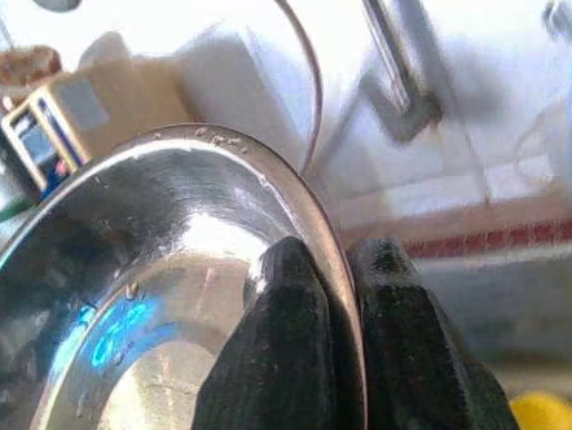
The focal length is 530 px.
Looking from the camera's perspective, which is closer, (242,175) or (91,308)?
(242,175)

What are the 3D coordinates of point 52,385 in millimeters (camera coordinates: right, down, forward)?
(-83, 60, 184)

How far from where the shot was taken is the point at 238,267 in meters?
0.157

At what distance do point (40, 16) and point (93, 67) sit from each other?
285 mm

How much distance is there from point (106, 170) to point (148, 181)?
0.013 metres

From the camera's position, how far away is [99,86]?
22.34 inches

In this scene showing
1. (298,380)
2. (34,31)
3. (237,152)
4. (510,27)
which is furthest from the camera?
(34,31)

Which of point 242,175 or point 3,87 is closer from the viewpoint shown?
point 242,175

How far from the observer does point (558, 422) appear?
365 mm

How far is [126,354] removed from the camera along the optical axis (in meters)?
0.178

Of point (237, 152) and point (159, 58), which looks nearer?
point (237, 152)

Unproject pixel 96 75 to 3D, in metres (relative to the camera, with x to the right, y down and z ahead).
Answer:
(-0.203, -0.149, 0.567)

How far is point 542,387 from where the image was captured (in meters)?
0.444

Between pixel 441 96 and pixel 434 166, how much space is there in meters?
0.072

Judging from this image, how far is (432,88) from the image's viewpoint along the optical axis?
0.489 m

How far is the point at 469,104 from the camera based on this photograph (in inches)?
18.75

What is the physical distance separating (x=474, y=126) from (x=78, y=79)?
0.402m

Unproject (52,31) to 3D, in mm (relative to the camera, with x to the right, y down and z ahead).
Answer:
(-341, -267, 777)

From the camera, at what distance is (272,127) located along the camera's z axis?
0.623 m

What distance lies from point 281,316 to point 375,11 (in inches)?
17.14

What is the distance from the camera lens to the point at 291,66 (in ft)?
1.862

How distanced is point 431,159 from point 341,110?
0.357 feet

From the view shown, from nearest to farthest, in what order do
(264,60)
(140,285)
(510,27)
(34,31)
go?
1. (140,285)
2. (510,27)
3. (264,60)
4. (34,31)
